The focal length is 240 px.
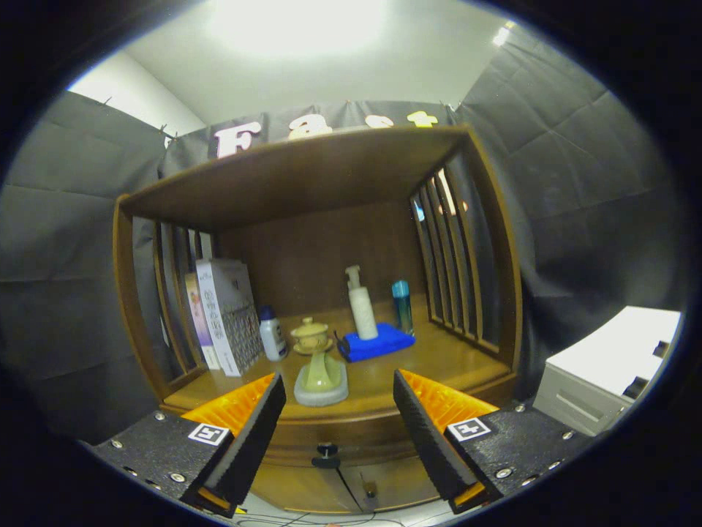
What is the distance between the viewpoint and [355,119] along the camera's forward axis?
111.9cm

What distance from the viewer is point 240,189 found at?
1.127 ft

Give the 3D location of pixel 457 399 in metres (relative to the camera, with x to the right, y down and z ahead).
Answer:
(0.055, 0.076, 0.092)

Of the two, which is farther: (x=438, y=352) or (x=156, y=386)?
(x=438, y=352)

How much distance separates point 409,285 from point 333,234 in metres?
0.24

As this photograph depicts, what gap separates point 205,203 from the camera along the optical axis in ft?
1.19

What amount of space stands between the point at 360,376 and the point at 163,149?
1.61 meters

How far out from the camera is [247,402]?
9.7 centimetres

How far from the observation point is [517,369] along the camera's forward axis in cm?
23.6

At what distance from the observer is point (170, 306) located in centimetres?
34.6

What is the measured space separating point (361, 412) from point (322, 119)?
1.45m

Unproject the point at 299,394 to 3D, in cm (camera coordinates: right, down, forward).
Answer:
(-6.6, 19.9, 27.0)

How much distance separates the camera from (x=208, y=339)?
1.313 feet

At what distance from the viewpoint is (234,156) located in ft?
0.81

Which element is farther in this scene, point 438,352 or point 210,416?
point 438,352

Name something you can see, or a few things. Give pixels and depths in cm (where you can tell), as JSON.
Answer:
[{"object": "countertop", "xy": [444, 359], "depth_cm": 35.2}, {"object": "drawer knob", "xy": [326, 455]}]

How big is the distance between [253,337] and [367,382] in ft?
0.94

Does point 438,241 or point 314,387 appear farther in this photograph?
point 438,241
